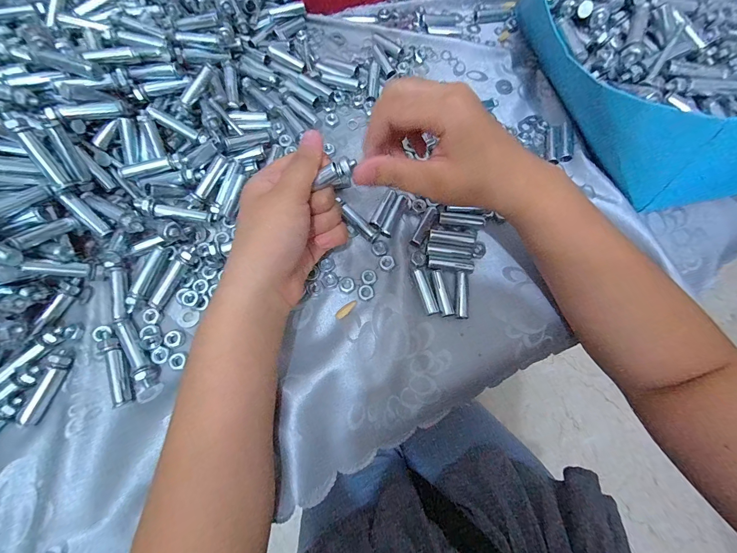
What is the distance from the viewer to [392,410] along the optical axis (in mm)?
252

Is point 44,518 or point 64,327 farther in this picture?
point 64,327

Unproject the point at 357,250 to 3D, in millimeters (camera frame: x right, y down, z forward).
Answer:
(-9, -22, 288)

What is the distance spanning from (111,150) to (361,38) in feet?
0.898

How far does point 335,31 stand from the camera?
0.363m

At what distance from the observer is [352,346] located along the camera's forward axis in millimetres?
255

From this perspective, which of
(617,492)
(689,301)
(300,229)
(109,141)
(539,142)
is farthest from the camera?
(617,492)

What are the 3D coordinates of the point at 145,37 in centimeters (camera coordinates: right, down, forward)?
(-19.8, -21.2, 29.1)

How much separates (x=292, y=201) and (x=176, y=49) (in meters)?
0.237

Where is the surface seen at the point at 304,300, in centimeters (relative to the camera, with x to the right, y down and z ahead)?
(-5.3, 2.0, 27.2)

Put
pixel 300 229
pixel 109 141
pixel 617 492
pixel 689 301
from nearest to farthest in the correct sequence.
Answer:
1. pixel 300 229
2. pixel 689 301
3. pixel 109 141
4. pixel 617 492

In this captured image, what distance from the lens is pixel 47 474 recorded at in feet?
0.735

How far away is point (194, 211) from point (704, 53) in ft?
1.438

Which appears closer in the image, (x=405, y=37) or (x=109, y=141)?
(x=109, y=141)

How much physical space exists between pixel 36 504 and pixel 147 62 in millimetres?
346

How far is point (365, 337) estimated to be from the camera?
26.0 cm

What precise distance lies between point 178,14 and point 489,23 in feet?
1.099

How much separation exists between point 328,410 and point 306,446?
28 millimetres

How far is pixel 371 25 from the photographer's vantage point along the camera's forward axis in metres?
0.361

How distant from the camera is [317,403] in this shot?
0.239 meters

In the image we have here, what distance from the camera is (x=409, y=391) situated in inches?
10.01

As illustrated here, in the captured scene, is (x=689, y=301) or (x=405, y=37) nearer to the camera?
(x=689, y=301)

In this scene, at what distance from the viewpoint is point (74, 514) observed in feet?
0.699
